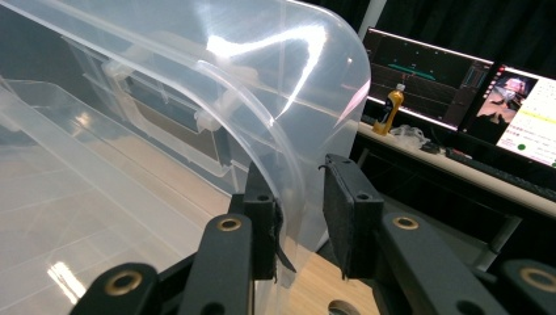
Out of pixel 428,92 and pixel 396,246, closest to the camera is pixel 396,246.
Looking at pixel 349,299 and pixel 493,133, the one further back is pixel 493,133.
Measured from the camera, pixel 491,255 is 1.36 m away.
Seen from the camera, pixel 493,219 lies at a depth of 1.61 m.
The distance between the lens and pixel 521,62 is 1.26 m.
